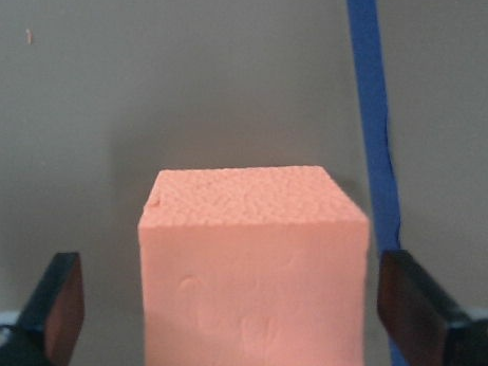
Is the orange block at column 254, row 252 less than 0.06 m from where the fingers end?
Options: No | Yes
Yes
